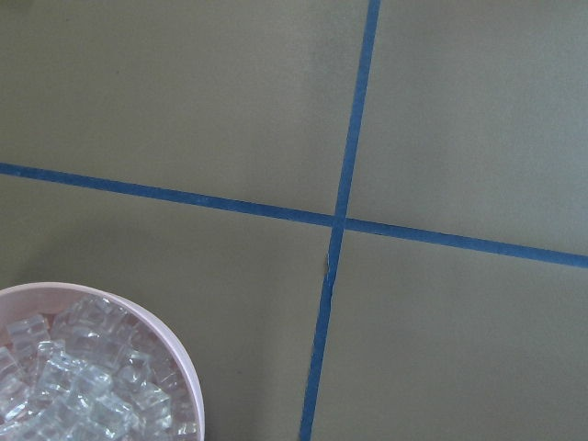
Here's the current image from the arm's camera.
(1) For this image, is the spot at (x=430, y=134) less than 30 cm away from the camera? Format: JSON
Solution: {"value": false}
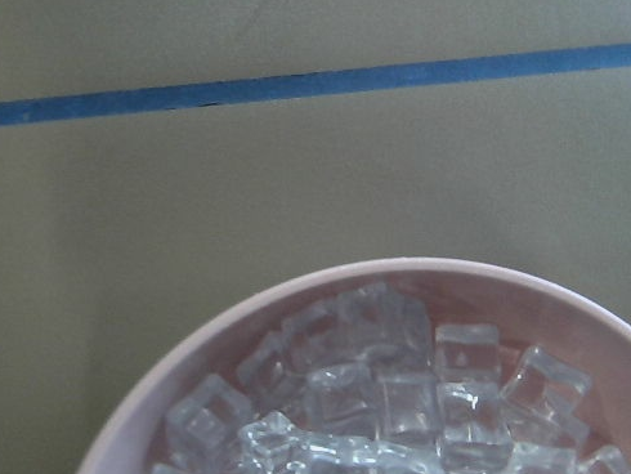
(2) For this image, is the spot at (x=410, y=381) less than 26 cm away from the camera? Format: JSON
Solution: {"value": true}
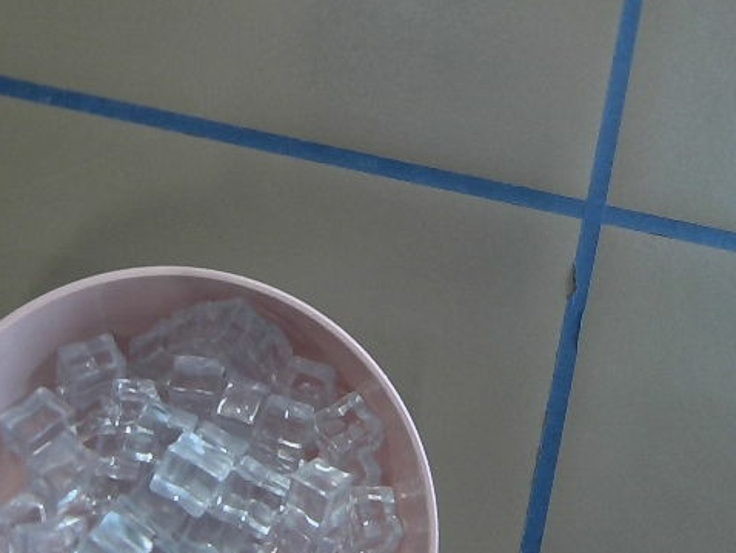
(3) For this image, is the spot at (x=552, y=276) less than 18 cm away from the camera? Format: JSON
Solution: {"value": false}
